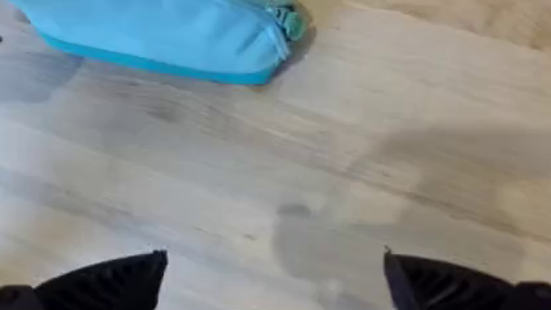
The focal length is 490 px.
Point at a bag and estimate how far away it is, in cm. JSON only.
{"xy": [206, 33], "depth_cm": 35.3}
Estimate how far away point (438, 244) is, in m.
0.399
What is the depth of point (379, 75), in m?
0.391
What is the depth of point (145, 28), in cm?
36.5
